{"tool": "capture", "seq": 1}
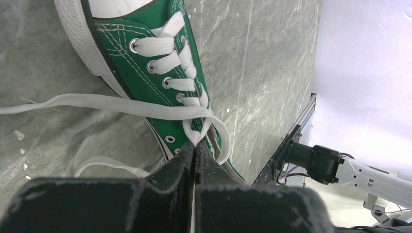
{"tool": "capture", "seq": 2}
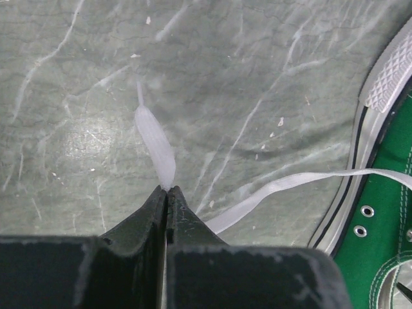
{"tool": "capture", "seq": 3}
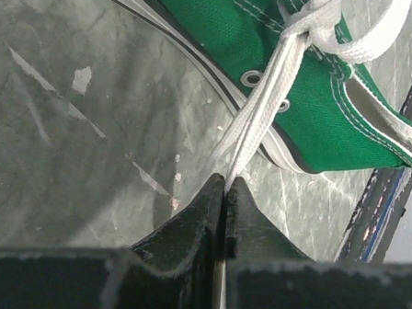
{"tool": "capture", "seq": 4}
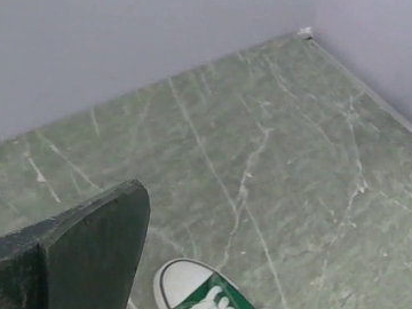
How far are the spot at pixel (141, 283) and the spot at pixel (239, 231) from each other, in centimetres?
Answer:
15.6
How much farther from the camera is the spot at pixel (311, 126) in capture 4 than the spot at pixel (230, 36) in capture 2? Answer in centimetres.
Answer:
73.3
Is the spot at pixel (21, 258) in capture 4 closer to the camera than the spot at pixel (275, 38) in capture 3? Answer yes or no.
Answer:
Yes
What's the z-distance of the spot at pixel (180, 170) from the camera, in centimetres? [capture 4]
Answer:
81.0
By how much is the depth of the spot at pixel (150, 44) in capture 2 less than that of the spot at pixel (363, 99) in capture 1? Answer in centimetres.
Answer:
52.1
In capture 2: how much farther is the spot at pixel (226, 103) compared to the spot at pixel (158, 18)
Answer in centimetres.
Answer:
3.2
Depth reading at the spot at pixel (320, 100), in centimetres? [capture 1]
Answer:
77.1
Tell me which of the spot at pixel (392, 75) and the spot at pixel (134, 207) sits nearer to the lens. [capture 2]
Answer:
spot at pixel (392, 75)
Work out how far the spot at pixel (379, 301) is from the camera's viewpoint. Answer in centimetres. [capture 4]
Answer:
69.5
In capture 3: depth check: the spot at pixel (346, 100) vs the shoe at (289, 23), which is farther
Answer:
spot at pixel (346, 100)
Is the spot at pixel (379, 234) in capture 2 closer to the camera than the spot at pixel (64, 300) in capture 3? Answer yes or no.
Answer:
No
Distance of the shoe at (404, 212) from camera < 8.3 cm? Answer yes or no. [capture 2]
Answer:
No
